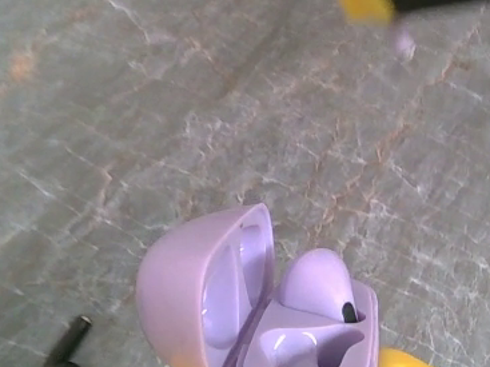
<question>Which object is smaller, the seated earbud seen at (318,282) or the lid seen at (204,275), in terms of real physical size?</question>
<answer>The seated earbud.</answer>
<question>To bring the seated earbud to the lavender charging case seen at (216,316), should the robot move it toward the left or the right side of the image?</question>
<answer>Left.</answer>
<question>Direction check: does moving the lid to the seated earbud mean going left or right in the image?</question>
<answer>Right.</answer>
